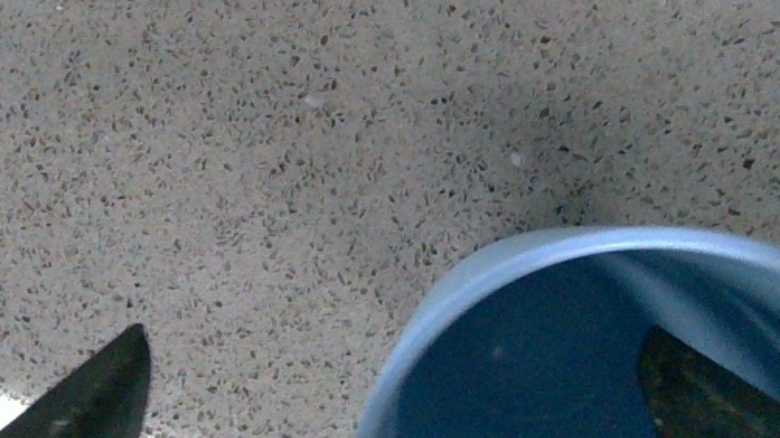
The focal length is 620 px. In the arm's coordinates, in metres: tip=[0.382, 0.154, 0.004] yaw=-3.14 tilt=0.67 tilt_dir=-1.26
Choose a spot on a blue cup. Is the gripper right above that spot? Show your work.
Blue cup: pixel (525, 339)
Spot straight below the gripper: (384, 347)
Offset right in the picture ≈ 0.029 m
Offset up in the picture ≈ -0.004 m
Picture right, in the arm's axes = (cos(yaw), sin(yaw)) = (cos(-3.14), sin(-3.14)) = (-1.000, -0.002)
Picture up, in the arm's axes = (-sin(yaw), cos(yaw)) = (0.002, -1.000)
Move = offset right × picture right + offset up × picture up = 0.029 × (-1.000, -0.002) + (-0.004) × (0.002, -1.000) = (-0.029, 0.004) m
New position = tip + move = (0.382, 0.154) + (-0.029, 0.004) = (0.353, 0.158) m
Distance to move = √((-0.029)² + 0.004²) = 0.029 m
Lined up (within 0.02 m)? 0.029 ≥ 0.02, so no
